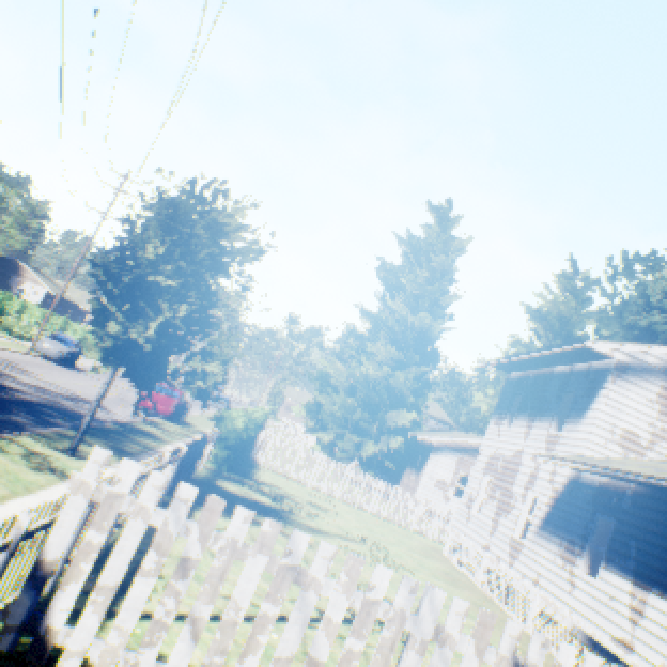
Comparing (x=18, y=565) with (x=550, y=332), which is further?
(x=550, y=332)

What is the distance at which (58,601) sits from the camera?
22.0 ft

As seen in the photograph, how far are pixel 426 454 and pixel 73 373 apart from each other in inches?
847

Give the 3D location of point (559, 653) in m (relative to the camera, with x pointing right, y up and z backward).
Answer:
(2.26, -3.12, -6.94)

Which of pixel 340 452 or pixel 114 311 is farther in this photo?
pixel 340 452

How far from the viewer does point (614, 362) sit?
20.0 meters

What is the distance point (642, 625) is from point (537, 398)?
11667mm

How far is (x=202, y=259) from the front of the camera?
16.4m

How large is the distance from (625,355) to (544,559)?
20.8 feet

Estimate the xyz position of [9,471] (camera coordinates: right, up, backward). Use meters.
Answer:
(-5.56, -2.32, -12.82)

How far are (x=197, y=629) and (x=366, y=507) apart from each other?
27.0m

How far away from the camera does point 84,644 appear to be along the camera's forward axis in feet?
21.9

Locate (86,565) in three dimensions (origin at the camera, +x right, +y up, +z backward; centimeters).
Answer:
(-221, -208, -674)

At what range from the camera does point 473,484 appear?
28661 mm

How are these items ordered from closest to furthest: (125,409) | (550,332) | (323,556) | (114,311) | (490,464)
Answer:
1. (323,556)
2. (114,311)
3. (490,464)
4. (125,409)
5. (550,332)

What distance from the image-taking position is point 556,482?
20.8 metres

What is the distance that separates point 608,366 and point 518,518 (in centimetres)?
594

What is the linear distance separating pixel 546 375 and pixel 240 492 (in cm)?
1170

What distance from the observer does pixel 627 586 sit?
1517 cm

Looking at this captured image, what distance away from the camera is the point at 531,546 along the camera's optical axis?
20846 millimetres

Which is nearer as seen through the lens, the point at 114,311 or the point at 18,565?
the point at 18,565

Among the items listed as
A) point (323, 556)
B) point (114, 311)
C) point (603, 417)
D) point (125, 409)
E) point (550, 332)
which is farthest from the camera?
point (550, 332)

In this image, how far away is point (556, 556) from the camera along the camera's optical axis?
62.2 feet
